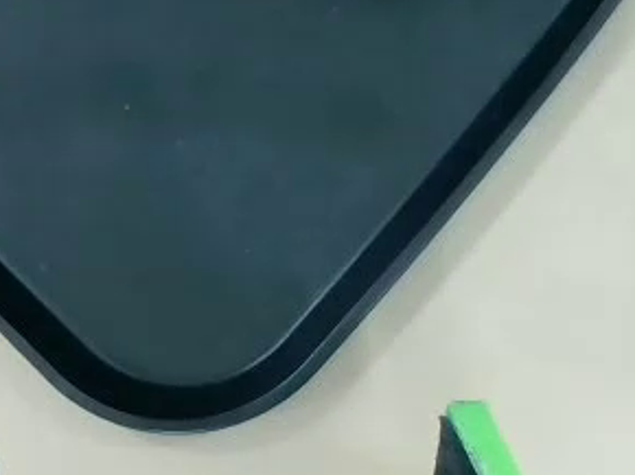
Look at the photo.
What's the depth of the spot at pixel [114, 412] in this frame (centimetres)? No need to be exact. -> 23
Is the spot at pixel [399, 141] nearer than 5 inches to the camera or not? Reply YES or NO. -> NO.
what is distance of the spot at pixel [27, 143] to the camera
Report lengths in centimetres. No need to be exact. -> 26
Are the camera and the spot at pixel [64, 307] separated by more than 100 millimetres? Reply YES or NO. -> YES.
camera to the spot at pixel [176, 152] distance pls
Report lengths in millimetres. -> 256
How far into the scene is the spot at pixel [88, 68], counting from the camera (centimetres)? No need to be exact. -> 26
